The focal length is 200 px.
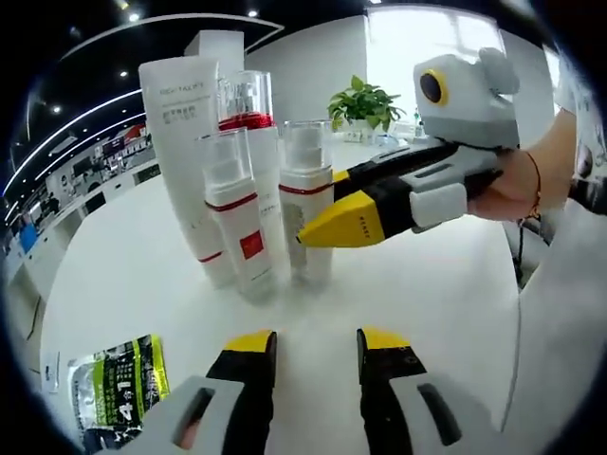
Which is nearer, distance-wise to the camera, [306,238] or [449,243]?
[306,238]

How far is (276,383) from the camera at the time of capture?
94mm

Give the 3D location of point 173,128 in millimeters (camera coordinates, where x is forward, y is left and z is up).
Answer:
(86, 85, 68)

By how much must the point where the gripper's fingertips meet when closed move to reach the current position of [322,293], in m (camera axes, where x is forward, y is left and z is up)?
(0.029, -0.011, 0.008)

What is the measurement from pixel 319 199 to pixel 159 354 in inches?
6.27

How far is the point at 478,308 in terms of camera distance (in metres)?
0.120

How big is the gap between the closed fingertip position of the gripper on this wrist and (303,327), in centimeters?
1.1

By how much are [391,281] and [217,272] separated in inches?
5.72

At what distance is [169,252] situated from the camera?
0.203 meters

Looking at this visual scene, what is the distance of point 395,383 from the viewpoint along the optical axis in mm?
62

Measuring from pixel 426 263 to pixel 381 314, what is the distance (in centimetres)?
7.9

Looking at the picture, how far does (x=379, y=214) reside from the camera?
106 mm

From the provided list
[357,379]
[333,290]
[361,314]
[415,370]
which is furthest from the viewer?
[333,290]

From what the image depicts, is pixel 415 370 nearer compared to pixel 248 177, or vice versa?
pixel 415 370

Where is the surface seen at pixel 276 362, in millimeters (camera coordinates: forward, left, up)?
(106, 22, -76)

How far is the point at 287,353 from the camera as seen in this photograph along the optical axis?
0.112 metres

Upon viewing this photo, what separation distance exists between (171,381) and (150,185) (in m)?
0.757

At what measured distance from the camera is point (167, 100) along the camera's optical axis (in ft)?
0.246

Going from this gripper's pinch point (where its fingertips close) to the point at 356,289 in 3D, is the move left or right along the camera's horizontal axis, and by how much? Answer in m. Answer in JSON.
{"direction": "right", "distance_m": 0.038}

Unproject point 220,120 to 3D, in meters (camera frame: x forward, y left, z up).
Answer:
(0.115, 0.066, 0.085)

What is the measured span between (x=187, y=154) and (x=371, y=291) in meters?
0.166

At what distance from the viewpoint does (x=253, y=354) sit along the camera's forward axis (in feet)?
0.242

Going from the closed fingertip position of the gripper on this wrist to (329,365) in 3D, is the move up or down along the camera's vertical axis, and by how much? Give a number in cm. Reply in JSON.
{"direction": "down", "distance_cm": 2.6}

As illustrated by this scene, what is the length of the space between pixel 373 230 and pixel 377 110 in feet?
3.248

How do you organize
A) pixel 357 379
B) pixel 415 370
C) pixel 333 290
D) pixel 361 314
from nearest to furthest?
pixel 415 370 < pixel 357 379 < pixel 361 314 < pixel 333 290

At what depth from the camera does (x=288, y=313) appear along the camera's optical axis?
13.9 cm

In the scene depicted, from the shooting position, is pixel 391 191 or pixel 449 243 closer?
pixel 391 191
